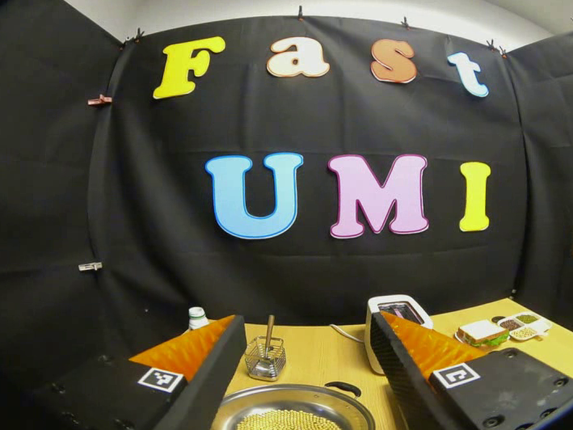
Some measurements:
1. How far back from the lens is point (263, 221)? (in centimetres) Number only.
86.5
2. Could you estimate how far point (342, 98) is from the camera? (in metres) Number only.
0.842
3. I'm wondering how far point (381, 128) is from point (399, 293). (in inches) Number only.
27.3
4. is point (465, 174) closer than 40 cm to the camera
No
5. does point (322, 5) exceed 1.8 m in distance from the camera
No
